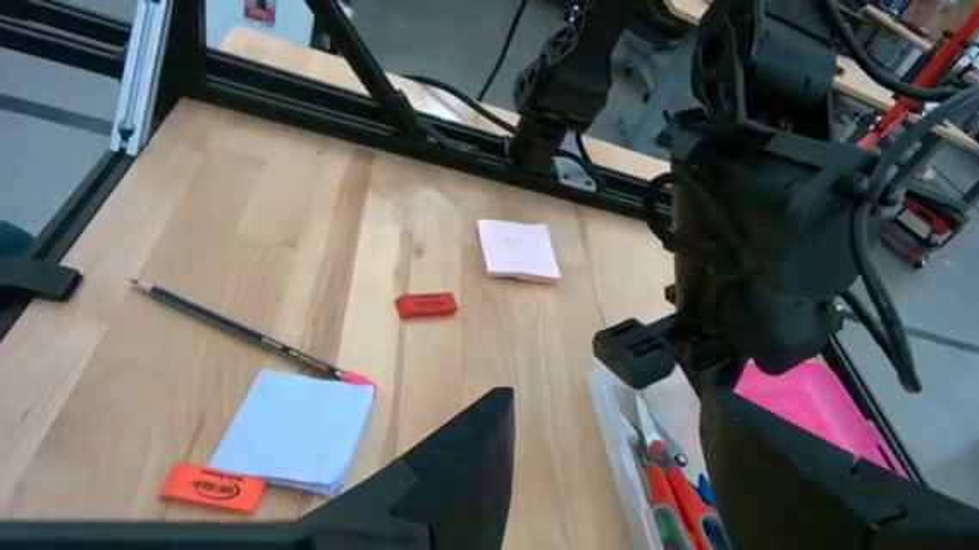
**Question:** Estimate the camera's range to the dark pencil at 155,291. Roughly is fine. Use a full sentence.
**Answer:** The distance between the lens and the dark pencil at 155,291 is 38cm.

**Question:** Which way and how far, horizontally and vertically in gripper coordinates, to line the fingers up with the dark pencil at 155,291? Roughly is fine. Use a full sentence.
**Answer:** To center the dark pencil at 155,291 on the tool axis, the gripper moves 28cm to the left and 6cm down.

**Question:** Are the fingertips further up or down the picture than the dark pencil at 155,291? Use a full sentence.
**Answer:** In the picture, the fingertips appear further down.

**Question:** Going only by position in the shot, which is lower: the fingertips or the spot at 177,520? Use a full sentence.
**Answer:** In the shot, the spot at 177,520 appears lower than the fingertips.

